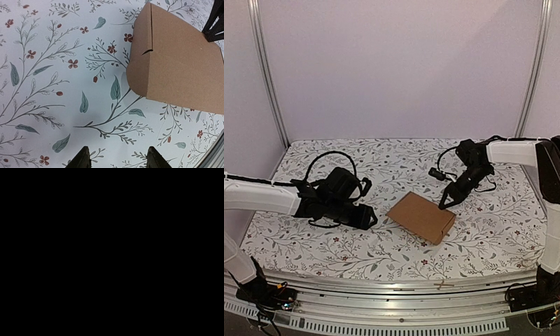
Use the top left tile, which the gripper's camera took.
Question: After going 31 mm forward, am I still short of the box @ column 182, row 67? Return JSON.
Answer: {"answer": true}

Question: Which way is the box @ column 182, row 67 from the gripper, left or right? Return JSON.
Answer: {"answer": "right"}

